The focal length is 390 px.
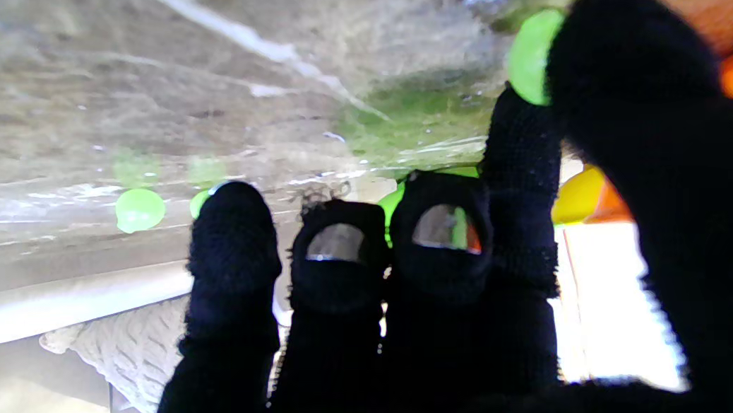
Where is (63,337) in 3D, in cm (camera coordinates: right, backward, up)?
(-33.0, -43.6, -14.3)

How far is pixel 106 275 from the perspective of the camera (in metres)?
0.449

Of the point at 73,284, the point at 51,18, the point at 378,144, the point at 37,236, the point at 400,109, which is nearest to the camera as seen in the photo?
the point at 51,18

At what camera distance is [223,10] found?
69mm

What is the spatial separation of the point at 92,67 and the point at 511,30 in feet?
0.296

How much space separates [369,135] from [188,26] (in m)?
0.089

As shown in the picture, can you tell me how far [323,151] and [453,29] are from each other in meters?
0.096

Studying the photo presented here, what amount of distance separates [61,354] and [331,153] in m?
0.448

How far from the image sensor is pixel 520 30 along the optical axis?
0.276ft

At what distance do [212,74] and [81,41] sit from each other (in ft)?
0.080

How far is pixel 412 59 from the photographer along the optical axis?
3.70 inches

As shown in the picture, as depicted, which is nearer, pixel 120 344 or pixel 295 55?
pixel 295 55

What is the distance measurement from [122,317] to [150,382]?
0.268 feet

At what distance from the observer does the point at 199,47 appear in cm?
7.9

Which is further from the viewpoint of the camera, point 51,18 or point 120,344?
point 120,344

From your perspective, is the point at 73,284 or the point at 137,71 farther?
the point at 73,284

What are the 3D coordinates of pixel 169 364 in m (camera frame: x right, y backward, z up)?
(-0.219, -0.442, -0.177)

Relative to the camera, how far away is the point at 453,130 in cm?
16.1

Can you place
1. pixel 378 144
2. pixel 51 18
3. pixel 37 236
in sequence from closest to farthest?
pixel 51 18 < pixel 378 144 < pixel 37 236

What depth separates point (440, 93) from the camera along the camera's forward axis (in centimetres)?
11.8

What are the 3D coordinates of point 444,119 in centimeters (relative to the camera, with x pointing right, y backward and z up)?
(3.0, -14.4, 3.3)

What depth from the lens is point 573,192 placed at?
287mm

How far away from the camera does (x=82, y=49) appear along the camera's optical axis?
7.6cm
